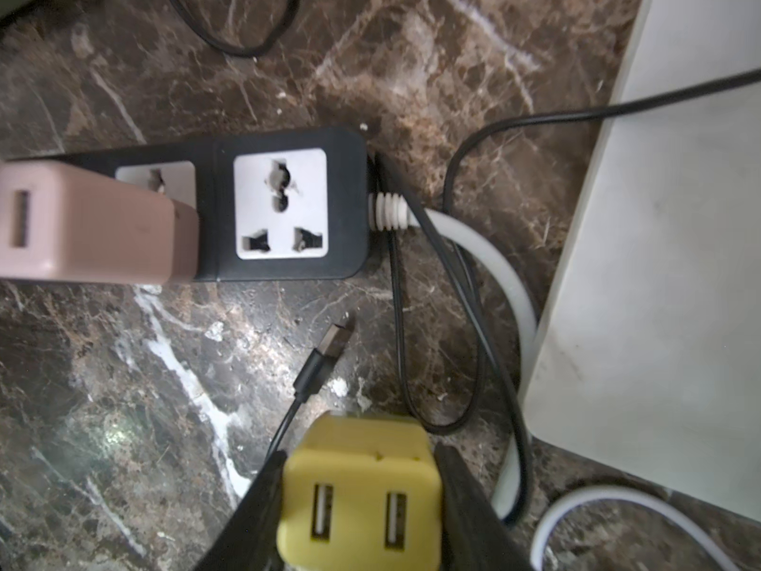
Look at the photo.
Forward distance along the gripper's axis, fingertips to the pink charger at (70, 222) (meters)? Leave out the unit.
0.008
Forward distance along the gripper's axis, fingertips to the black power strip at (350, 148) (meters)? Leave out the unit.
0.051
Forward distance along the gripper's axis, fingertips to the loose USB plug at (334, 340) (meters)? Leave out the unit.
0.045
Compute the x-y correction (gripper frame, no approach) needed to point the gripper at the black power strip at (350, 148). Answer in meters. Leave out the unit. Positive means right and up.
[-0.005, 0.078]
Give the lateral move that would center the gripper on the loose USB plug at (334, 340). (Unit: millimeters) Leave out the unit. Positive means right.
-12
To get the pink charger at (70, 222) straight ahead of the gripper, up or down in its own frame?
up
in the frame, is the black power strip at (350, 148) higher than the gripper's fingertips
yes
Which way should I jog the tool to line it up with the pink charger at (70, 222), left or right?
left
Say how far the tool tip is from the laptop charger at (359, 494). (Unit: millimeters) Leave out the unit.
16
